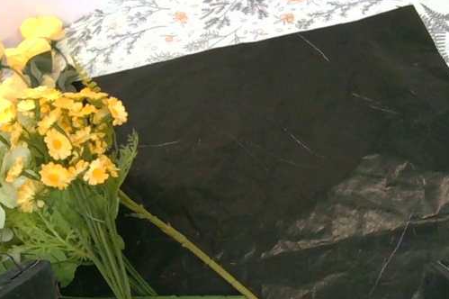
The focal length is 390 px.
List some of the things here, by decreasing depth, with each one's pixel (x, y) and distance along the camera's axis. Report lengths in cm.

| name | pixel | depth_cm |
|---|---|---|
| yellow artificial flower | [49, 28] | 49.2 |
| yellow artificial flower | [18, 58] | 45.3 |
| yellow artificial flower | [115, 106] | 31.3 |
| yellow artificial flower | [97, 173] | 29.3 |
| yellow artificial flower | [51, 117] | 29.0 |
| yellow artificial flower | [58, 145] | 28.7 |
| yellow artificial flower | [17, 168] | 27.6 |
| yellow artificial flower | [27, 197] | 27.6 |
| yellow artificial flower | [53, 175] | 27.2 |

